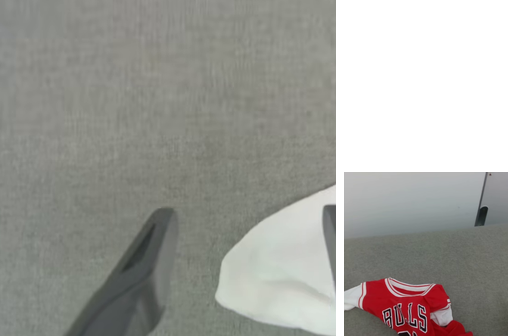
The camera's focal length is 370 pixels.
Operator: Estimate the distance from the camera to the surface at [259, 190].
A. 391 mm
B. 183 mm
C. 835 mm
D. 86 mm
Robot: B.
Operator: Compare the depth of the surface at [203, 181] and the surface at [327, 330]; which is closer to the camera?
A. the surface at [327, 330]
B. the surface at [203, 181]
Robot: A.
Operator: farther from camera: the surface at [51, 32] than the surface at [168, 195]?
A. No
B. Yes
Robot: B.
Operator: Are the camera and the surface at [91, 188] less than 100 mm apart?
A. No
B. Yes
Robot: A.
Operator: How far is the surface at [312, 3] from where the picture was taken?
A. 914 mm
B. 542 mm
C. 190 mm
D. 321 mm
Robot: C.
